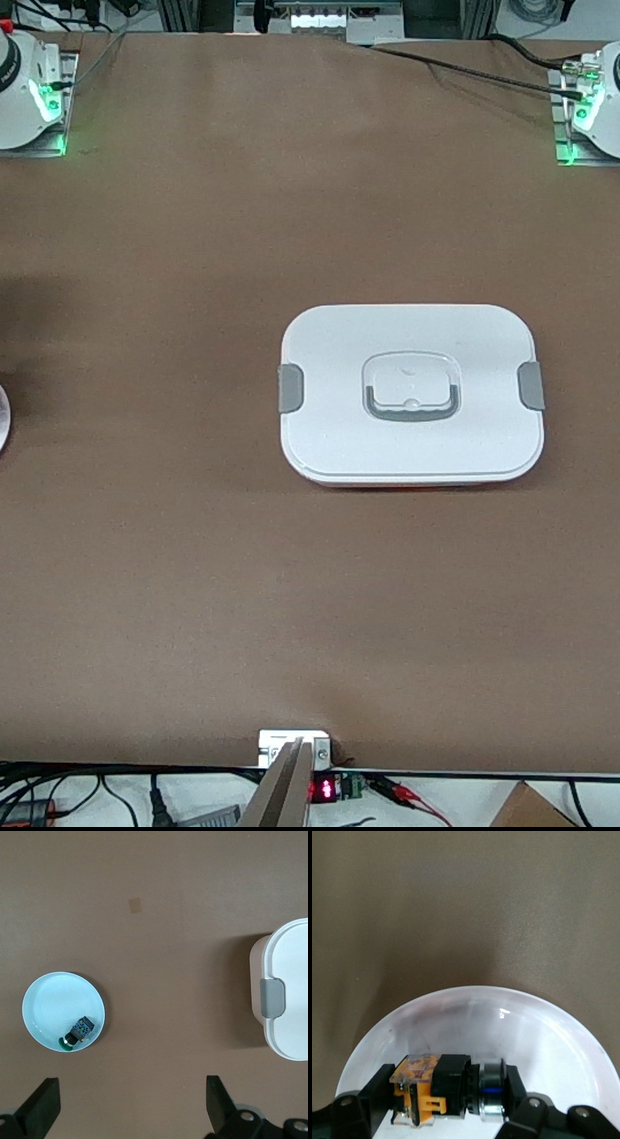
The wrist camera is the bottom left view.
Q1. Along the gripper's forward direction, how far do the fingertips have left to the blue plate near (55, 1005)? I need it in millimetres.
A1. About 399 mm.

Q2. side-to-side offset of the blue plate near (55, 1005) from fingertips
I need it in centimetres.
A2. Left 20.6 cm.

